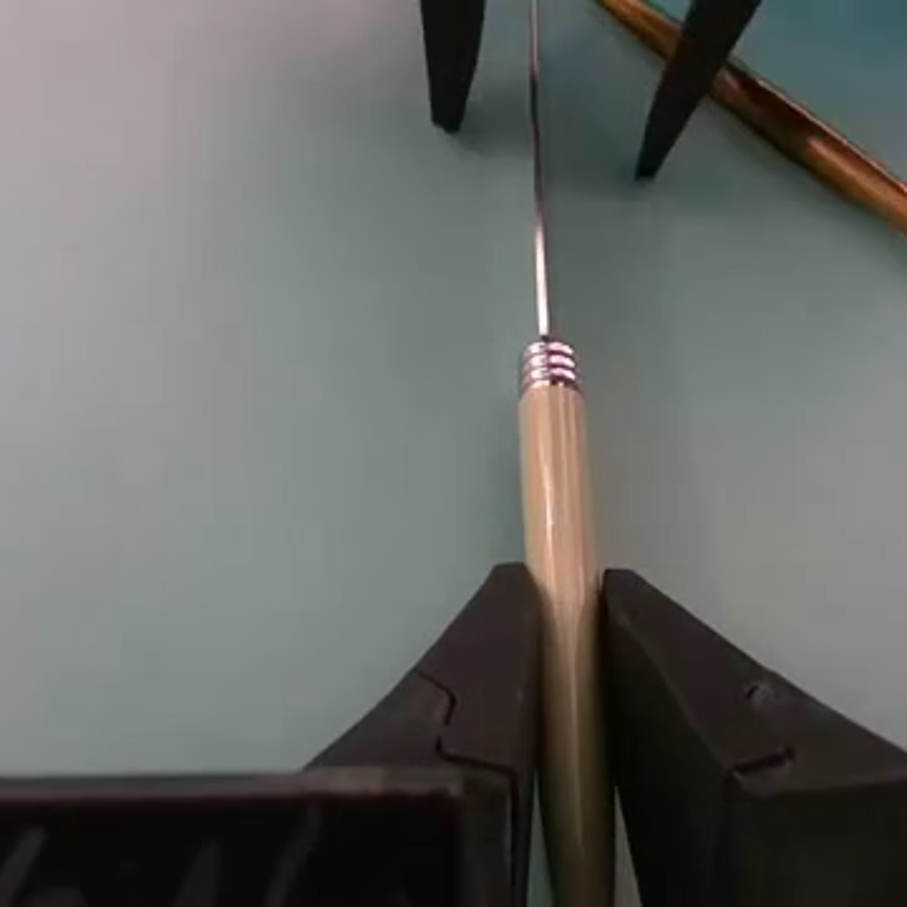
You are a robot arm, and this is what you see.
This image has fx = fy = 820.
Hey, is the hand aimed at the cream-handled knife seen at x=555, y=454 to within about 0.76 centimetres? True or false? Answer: False.
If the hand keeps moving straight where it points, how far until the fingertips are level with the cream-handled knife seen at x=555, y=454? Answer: Around 0.9 centimetres forward.
